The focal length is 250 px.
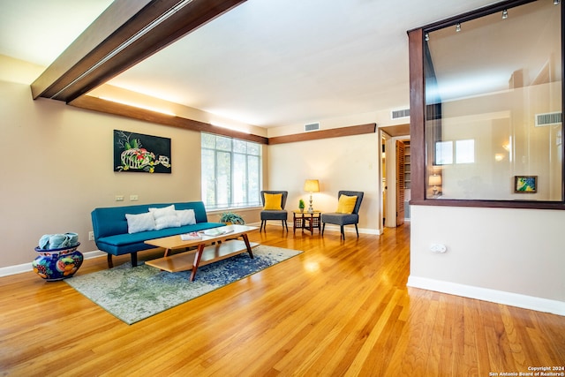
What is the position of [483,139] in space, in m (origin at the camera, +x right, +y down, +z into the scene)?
(2.20, -0.53, 2.73)

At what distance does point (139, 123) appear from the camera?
4.36 meters

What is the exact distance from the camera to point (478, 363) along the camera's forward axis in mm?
1501

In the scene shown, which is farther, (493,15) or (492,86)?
(492,86)

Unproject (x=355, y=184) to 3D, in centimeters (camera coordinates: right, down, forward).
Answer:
(170, -10, 583)

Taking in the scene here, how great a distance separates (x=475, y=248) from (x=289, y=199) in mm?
4785

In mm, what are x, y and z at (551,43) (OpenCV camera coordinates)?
(2545, -1371, 2367)

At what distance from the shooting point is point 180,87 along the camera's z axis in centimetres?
414

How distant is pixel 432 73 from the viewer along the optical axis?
289 cm

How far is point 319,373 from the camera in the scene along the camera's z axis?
1429 mm

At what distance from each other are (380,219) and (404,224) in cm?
200

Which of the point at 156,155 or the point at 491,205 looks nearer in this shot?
the point at 491,205

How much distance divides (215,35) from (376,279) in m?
3.23

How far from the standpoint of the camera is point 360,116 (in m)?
5.75

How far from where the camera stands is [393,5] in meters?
2.26

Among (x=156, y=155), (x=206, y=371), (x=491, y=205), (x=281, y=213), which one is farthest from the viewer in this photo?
(x=281, y=213)

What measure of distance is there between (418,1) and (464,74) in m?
1.38

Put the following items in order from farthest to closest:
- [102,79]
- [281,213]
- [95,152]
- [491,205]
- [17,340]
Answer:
[281,213] → [95,152] → [102,79] → [491,205] → [17,340]

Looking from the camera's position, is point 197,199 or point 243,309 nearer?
point 243,309

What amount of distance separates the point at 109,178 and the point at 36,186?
0.86 m

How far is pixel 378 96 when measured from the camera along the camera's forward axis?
4594 mm

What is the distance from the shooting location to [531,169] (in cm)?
244

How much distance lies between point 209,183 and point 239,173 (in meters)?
1.01
